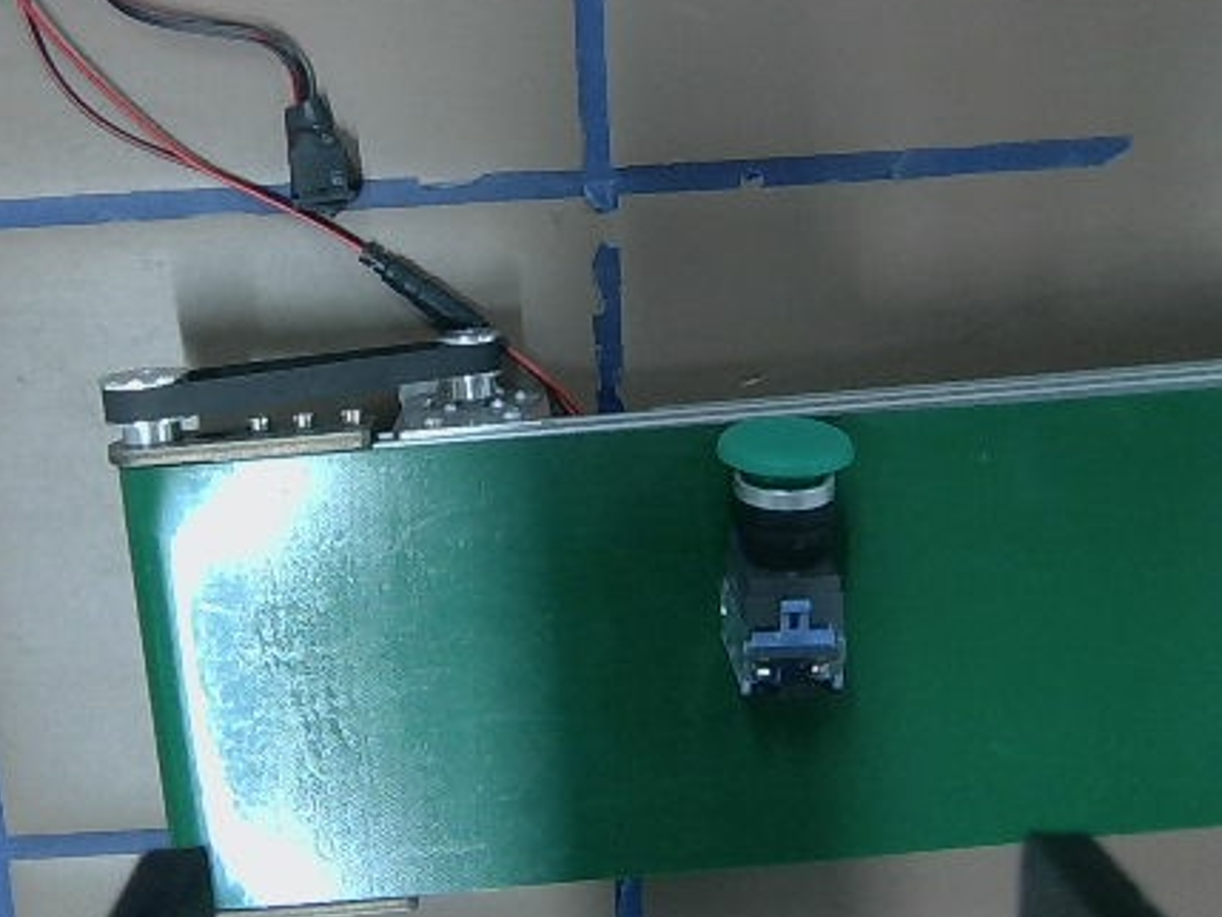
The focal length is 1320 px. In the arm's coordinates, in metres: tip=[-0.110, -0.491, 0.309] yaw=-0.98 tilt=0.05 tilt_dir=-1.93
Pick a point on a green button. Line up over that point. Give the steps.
Green button: at (770, 448)
Going straight down, the gripper lands at: (528, 462)
Error right in the picture ≈ 0.072 m
Error up in the picture ≈ 0.005 m
Picture right, in the arm's axes = (cos(yaw), sin(yaw)) = (cos(-0.98), sin(-0.98)) = (0.557, -0.830)
Picture up, in the arm's axes = (-sin(yaw), cos(yaw)) = (0.830, 0.557)
Move = error right * picture right + error up * picture up = 0.072 * (0.557, -0.830) + 0.005 * (0.830, 0.557) = (0.044, -0.057) m
Target = tip + move = (-0.110, -0.491) + (0.044, -0.057) = (-0.066, -0.548) m
Distance to move = sqrt(0.044^2 + (-0.057)^2) = 0.072 m
Lined up already (within 0.02 m)? 0.072 >= 0.02, so no
